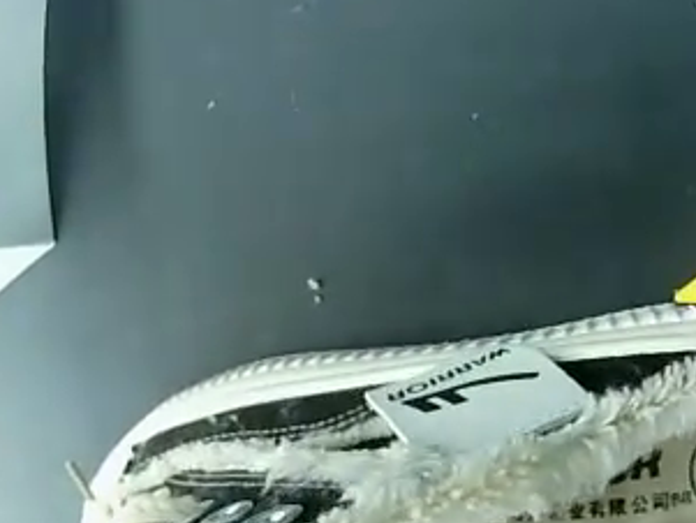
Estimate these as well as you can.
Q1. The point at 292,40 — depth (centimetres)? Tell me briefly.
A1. It's about 16.6 centimetres away.

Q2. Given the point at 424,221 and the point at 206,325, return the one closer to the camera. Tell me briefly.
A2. the point at 424,221

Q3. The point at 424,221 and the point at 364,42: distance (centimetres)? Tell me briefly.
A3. It's about 6.5 centimetres.

